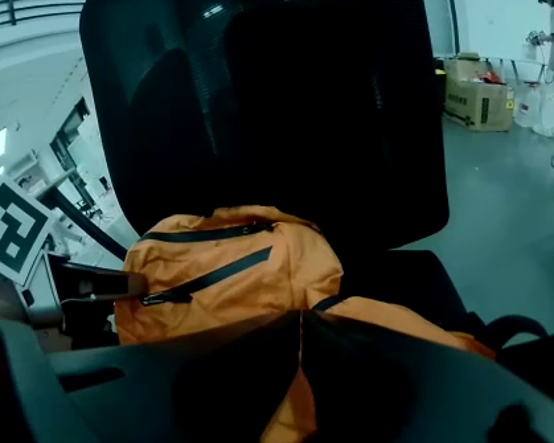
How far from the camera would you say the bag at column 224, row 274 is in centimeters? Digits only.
21.8
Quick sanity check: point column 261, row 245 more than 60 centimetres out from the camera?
No.
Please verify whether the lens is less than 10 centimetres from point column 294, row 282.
No.
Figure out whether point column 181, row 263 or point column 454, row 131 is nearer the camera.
point column 181, row 263
